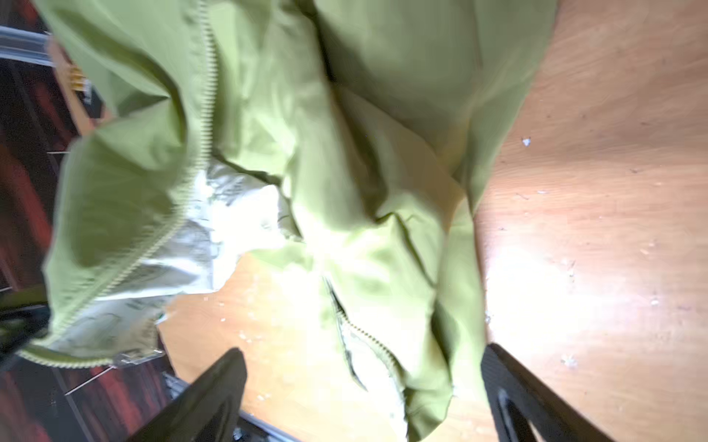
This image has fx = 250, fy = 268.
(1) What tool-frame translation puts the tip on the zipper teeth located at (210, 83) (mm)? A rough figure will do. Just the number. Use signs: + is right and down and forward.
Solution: [-111, -89, 150]
